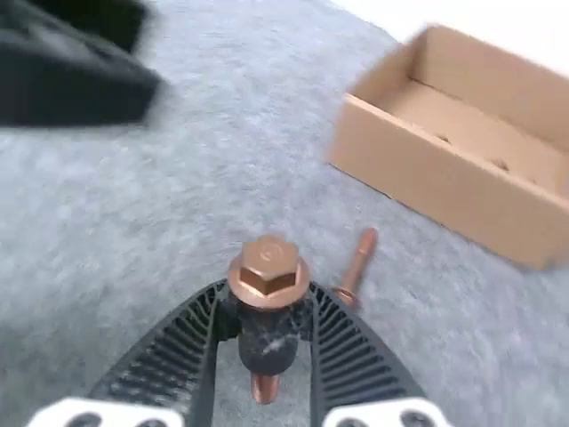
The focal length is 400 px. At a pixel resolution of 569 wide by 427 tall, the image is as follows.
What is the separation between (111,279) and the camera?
0.253 meters

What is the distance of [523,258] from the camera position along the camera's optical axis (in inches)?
11.74

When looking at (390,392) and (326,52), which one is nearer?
(390,392)

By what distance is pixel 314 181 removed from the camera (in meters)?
0.332

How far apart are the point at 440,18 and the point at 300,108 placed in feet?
0.726

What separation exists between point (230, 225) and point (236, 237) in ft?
0.036

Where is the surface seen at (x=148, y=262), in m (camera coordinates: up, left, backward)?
(-0.032, 0.095, -0.264)

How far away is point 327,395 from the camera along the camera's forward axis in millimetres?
81

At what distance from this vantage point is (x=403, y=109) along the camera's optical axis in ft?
1.344

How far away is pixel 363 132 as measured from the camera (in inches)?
12.08

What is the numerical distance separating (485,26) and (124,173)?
0.403 meters

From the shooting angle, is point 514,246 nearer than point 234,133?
Yes

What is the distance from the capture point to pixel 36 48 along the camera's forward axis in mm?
90

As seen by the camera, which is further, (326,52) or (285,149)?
(326,52)

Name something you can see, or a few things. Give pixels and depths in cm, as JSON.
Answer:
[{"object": "copper bolt", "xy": [269, 269], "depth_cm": 10.5}, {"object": "black sleeve", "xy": [264, 335], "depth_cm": 11.8}]

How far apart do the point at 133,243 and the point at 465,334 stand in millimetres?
229

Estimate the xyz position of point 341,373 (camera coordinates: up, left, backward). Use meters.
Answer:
(-0.035, -0.011, -0.087)

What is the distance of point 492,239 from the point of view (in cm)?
30.2
